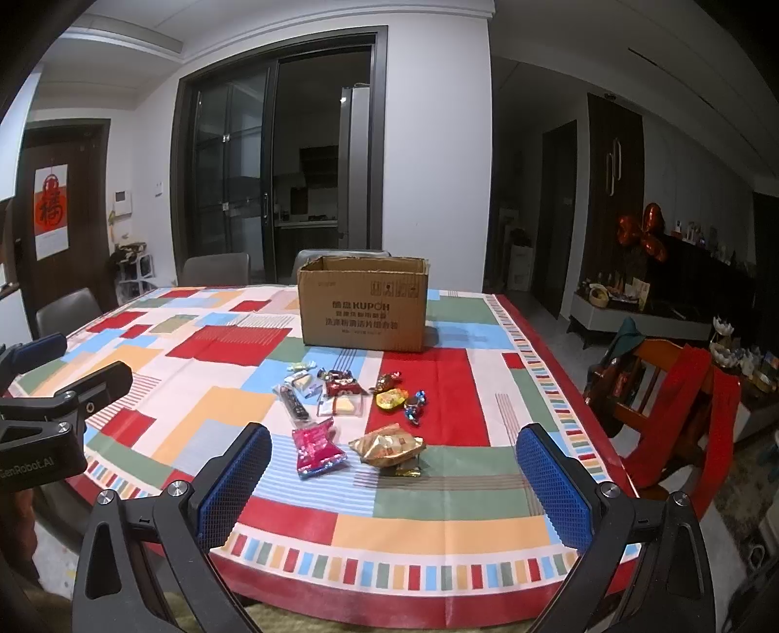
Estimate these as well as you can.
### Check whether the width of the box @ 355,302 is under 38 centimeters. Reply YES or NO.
YES

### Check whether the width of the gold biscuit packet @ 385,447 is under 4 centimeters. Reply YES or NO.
NO

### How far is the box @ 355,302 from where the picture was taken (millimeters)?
525 millimeters

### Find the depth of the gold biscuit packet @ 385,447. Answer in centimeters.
29.7 centimeters

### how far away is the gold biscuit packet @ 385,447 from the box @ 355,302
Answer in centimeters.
29.3 centimeters

